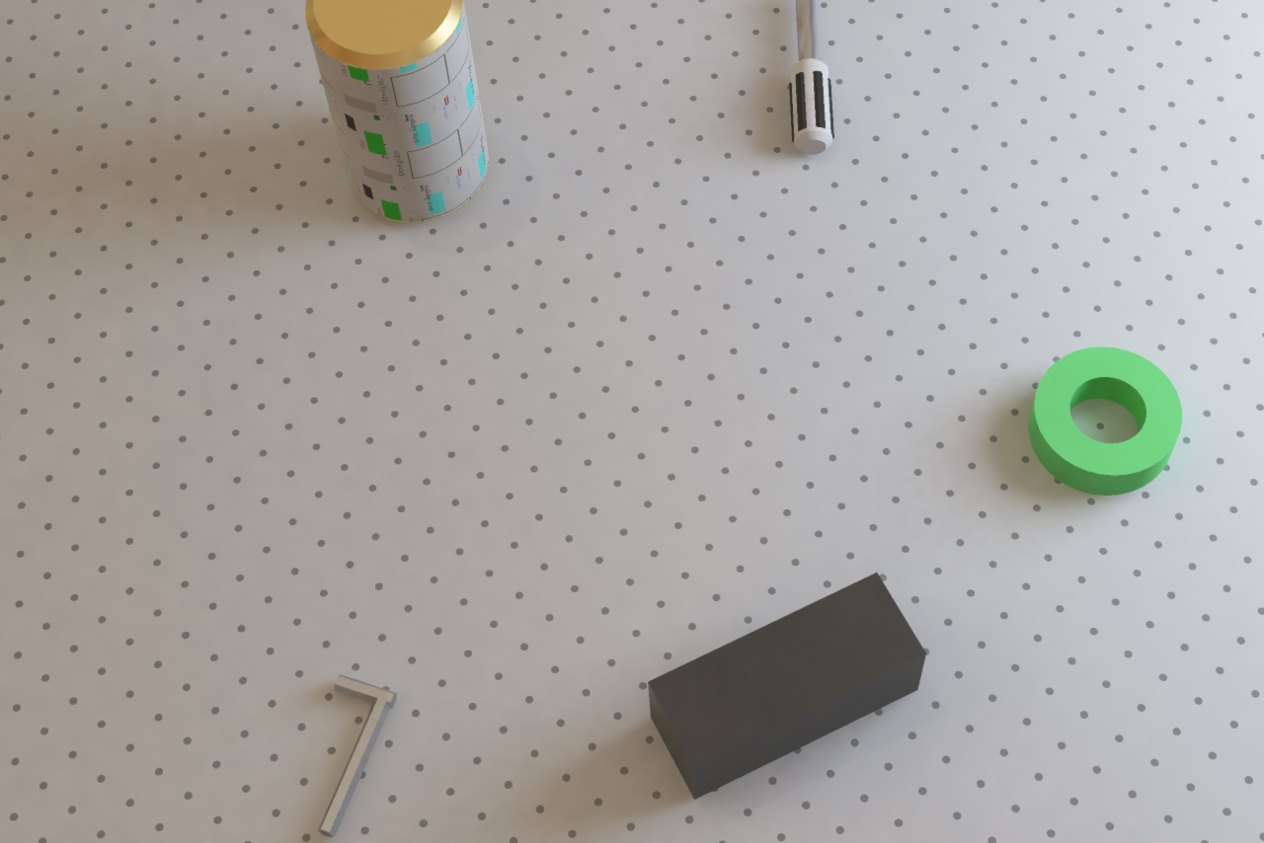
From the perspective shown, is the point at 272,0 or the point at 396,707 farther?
the point at 272,0

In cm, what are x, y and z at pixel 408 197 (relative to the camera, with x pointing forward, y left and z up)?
(95.2, 10.0, 10.0)

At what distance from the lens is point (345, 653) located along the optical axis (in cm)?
87.5

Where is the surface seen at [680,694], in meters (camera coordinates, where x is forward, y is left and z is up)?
(0.820, -0.019, -0.105)

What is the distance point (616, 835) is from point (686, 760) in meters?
0.047

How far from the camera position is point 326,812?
838 millimetres

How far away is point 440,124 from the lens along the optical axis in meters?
0.915

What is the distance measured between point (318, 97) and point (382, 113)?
0.125 metres

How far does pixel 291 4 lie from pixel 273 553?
0.296m

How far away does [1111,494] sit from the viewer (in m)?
0.896

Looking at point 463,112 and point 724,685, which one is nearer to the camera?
point 724,685

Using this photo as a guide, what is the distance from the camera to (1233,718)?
849 mm

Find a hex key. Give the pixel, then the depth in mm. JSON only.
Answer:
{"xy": [360, 748], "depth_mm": 848}

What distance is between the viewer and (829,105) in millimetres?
982

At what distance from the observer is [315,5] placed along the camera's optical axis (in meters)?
0.881

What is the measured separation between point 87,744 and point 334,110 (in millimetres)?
287

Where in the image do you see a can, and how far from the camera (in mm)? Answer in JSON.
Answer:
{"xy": [402, 103], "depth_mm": 891}

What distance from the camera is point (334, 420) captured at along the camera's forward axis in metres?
0.927

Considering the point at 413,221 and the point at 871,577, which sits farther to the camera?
the point at 413,221
